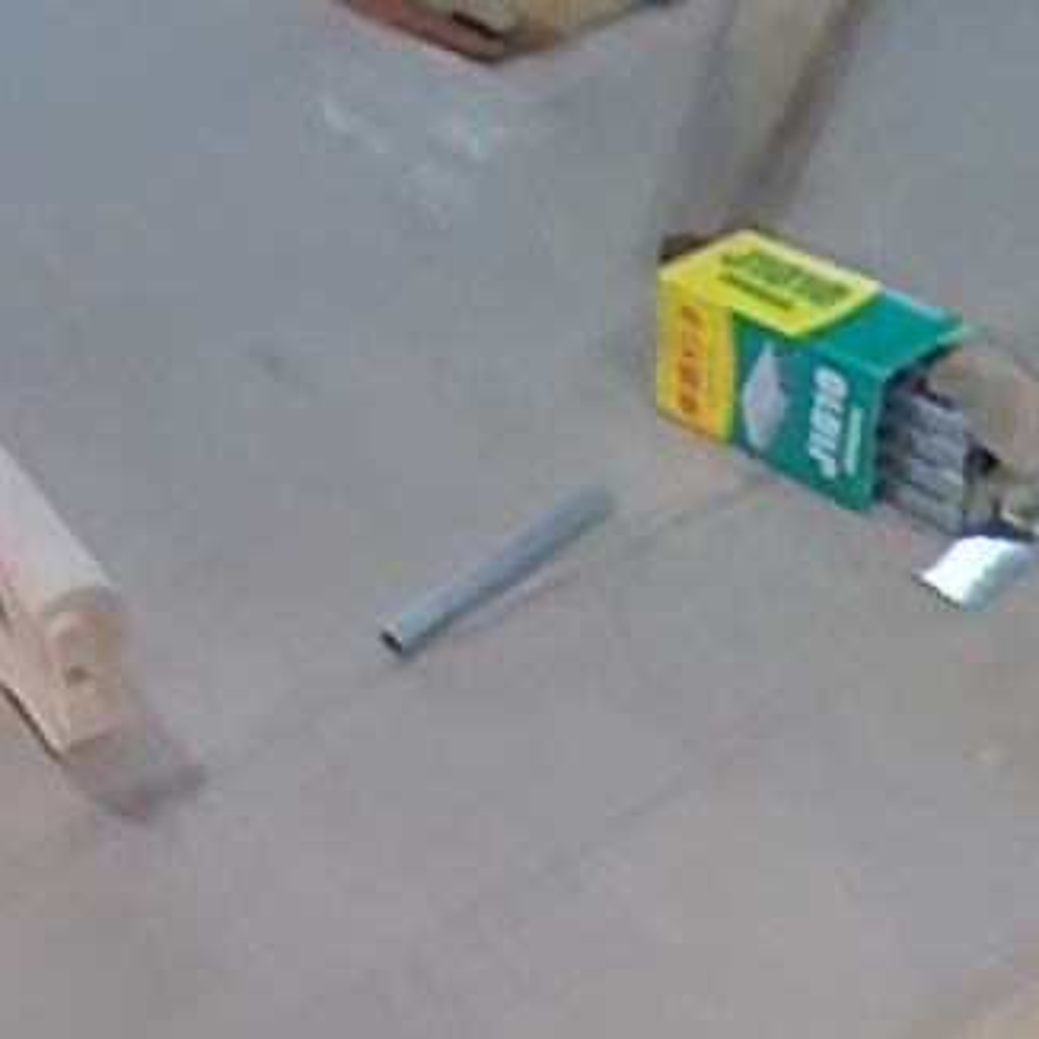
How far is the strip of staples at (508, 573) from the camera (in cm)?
73.5
